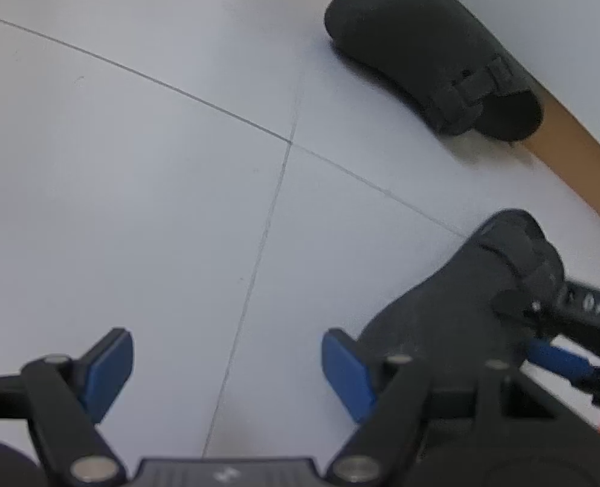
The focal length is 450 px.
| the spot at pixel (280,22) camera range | 16.2 in |
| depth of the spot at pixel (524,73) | 16.9 in |
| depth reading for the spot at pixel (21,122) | 9.5 in |
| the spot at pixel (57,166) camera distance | 9.6 in |
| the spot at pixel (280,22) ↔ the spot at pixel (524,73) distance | 10.9 in |
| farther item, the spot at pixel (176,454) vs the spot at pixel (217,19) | the spot at pixel (217,19) |
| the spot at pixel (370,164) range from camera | 14.9 in |
